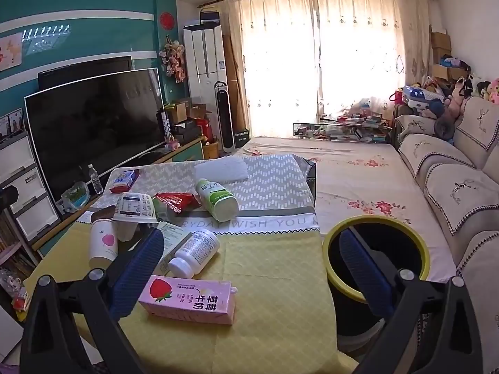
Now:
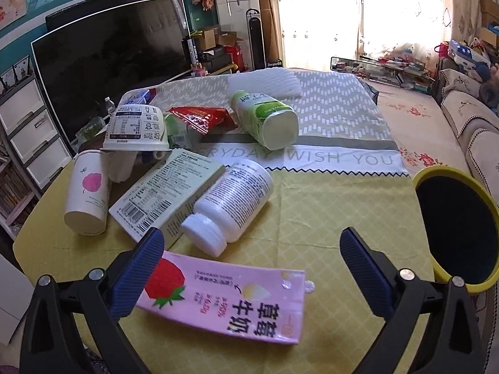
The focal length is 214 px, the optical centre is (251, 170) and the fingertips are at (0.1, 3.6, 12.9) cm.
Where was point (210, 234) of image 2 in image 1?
[184, 267]
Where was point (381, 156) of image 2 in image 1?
[298, 218]
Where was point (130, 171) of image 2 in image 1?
[132, 235]
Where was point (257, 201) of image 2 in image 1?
[209, 251]
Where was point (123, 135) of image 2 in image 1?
[129, 212]
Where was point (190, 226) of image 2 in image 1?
[173, 263]
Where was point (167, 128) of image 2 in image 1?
[155, 208]
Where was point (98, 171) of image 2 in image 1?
[112, 234]
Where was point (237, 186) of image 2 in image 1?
[198, 243]
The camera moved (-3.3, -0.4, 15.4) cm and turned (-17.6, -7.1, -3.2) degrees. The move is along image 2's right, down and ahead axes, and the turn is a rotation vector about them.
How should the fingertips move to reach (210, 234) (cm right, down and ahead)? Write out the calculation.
Match in image 1: (184, 267)
Lens distortion: too large to triangulate
Estimated depth: about 15.4 cm
Right of the camera: about -3.1 cm
Down from the camera: about 4.8 cm
Offset = (right, down, depth) - fingertips = (-3.1, 4.8, 15.4) - (0.1, 3.6, 12.9) = (-3.2, 1.2, 2.5) cm
Between the fingers? no
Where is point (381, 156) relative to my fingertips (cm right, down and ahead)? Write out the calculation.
Match in image 1: (298, 218)
Lens distortion: too large to triangulate
Estimated depth: about 24.6 cm
Right of the camera: about 17.3 cm
Down from the camera: about -1.9 cm
Offset = (right, down, depth) - fingertips = (17.3, -1.9, 24.6) - (0.1, 3.6, 12.9) = (17.2, -5.5, 11.7) cm
Between the fingers? no
